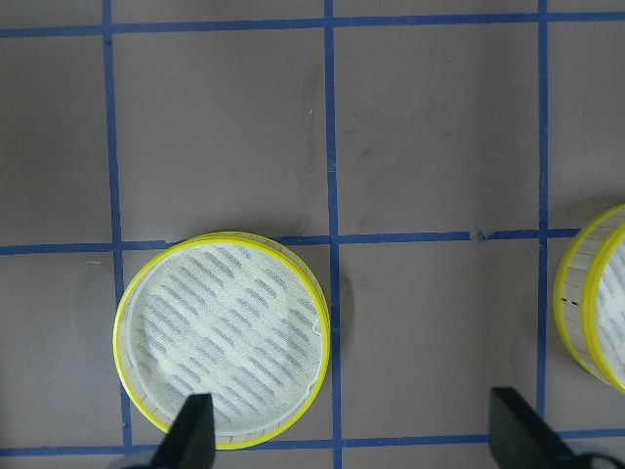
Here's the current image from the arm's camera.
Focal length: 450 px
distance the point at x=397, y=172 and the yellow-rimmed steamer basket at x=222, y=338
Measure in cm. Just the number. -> 26.8
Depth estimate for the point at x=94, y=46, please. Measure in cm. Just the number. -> 49.4
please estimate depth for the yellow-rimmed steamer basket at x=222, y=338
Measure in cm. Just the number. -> 49.3
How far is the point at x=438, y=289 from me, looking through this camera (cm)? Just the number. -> 51.8
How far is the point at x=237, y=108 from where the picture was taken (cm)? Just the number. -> 50.1
